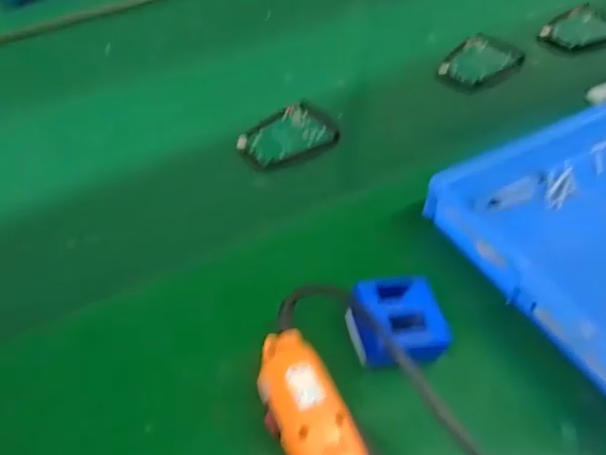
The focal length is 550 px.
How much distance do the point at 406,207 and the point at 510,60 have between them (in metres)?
0.241

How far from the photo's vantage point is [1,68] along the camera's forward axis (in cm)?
56.1

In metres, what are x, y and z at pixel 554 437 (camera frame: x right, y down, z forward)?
(0.153, 0.130, 0.412)

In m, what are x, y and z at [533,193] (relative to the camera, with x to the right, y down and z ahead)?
(0.188, -0.034, 0.522)

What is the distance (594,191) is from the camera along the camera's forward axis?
1.741ft

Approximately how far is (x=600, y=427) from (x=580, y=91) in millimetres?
358

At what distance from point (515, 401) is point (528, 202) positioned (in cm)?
16.9

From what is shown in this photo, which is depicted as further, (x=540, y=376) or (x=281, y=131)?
(x=281, y=131)

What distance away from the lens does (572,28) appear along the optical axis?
2.277ft

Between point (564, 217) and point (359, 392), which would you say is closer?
point (359, 392)

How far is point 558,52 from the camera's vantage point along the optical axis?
0.672 meters

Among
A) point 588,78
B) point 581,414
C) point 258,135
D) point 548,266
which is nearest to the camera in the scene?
point 581,414

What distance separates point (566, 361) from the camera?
0.438 m

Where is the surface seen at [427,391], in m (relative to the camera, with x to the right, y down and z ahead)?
(0.063, 0.087, 0.339)

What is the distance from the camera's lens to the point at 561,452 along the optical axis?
1.334ft

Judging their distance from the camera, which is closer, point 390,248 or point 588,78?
point 390,248

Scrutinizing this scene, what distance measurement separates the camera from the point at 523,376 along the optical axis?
445mm

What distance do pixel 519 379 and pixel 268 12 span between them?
18.92 inches

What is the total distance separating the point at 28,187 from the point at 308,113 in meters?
0.288

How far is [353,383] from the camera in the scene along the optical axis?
43.4 cm

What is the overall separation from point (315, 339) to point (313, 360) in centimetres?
6.0

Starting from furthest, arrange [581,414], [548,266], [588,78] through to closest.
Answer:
[588,78], [548,266], [581,414]

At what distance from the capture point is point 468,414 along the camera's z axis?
17.33 inches
